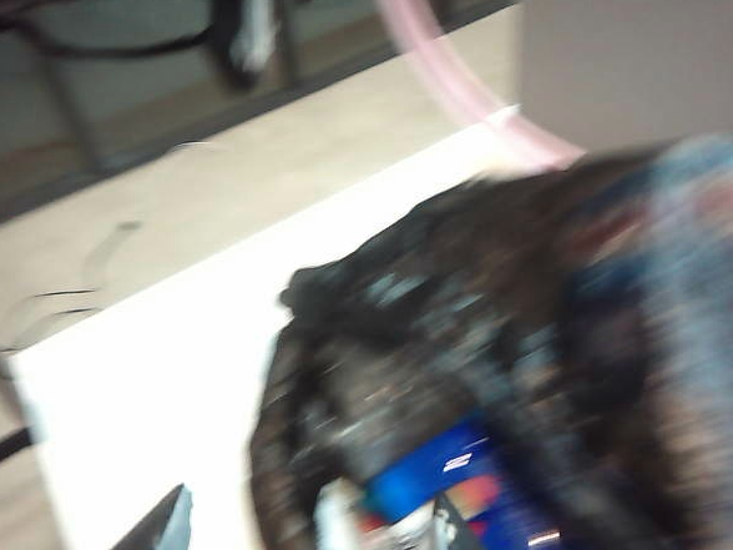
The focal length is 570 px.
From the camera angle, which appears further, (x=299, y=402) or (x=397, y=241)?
(x=397, y=241)

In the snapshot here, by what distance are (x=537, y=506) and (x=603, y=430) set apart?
3.8 centimetres

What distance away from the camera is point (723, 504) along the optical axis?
0.15 m

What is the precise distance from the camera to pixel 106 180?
268.1 cm

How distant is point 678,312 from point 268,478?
147 millimetres

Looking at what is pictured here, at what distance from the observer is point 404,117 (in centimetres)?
272.3

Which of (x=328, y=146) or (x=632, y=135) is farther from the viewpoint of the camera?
(x=328, y=146)

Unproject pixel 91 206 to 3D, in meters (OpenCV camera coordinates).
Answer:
(-1.220, -0.305, 2.516)

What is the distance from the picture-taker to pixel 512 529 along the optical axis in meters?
0.20

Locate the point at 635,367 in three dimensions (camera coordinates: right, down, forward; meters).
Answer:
(0.083, 0.028, 0.177)

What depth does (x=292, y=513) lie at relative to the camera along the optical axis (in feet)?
0.63

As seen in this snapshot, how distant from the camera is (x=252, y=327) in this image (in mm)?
649

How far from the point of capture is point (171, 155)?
2.79 meters

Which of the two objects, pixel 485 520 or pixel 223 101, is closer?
pixel 485 520

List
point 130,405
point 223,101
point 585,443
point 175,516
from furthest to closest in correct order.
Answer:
point 223,101, point 130,405, point 585,443, point 175,516

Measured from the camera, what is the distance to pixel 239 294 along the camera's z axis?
69.6cm

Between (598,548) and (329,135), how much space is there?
8.687 ft

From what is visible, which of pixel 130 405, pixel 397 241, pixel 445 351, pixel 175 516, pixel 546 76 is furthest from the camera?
pixel 546 76

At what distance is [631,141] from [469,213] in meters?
0.53

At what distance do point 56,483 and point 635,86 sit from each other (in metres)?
0.73

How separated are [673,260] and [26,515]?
1800mm

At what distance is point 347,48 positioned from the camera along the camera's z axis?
10.167 ft

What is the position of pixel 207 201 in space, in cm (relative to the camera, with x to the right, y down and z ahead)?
(-67.8, -31.4, 241.0)
